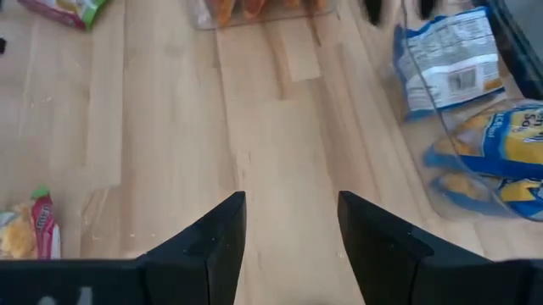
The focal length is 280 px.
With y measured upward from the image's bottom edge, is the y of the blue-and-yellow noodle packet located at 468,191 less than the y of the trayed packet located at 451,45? Yes
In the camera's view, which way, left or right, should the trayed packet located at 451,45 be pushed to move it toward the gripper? Left
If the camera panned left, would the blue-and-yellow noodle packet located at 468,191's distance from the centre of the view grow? Yes
